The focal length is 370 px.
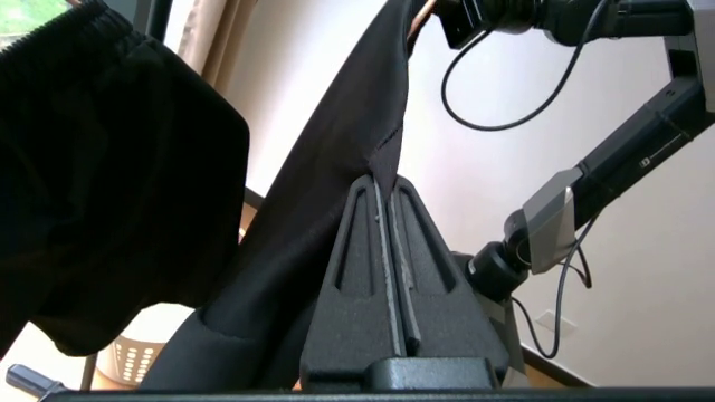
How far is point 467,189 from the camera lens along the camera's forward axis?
1526 millimetres

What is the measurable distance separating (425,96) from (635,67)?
2.254 ft

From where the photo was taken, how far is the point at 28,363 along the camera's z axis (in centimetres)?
97.7

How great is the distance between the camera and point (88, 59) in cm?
26.5

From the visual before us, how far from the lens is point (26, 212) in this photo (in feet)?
0.98

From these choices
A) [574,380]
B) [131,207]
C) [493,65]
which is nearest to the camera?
[131,207]

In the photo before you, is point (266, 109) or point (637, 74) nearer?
point (637, 74)

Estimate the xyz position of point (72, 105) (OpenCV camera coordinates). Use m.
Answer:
(-0.217, -0.075, 0.272)

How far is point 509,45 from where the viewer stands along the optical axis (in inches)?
48.57

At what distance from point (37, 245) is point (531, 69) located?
54.86 inches

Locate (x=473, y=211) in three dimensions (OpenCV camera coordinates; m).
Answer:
(0.517, 0.039, 1.566)

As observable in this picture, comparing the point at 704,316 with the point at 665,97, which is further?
the point at 704,316

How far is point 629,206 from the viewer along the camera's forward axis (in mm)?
1275

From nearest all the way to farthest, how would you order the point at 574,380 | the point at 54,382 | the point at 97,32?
1. the point at 97,32
2. the point at 54,382
3. the point at 574,380

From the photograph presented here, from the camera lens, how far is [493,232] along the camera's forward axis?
5.176 ft

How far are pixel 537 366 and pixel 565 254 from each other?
147.5cm

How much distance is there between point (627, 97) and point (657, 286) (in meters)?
0.75

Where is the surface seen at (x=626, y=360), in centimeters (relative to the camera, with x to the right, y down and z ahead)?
(120.6, 69.9, 157.0)

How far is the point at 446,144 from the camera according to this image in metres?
1.46

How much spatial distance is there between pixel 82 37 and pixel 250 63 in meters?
1.37

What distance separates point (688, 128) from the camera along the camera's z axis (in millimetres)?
450

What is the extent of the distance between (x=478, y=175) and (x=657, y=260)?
72.6 centimetres

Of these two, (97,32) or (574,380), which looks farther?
(574,380)
